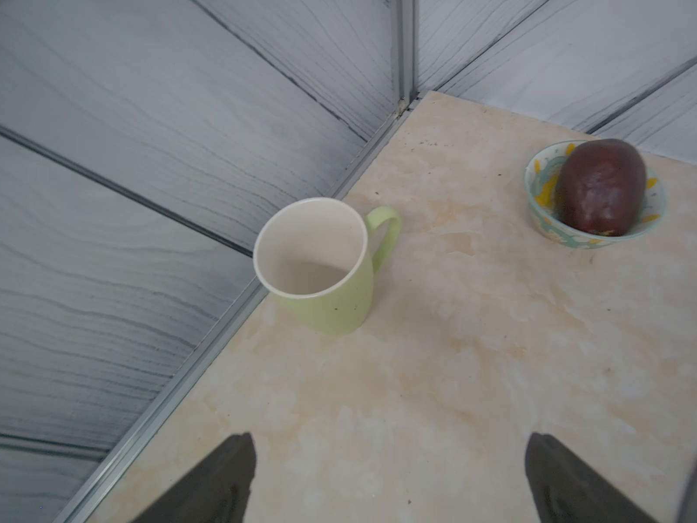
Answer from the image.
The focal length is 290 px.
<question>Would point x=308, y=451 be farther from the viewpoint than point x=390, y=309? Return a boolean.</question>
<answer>false</answer>
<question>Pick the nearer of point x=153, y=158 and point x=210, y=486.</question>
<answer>point x=210, y=486</answer>
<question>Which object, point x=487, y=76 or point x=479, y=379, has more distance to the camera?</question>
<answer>point x=487, y=76</answer>
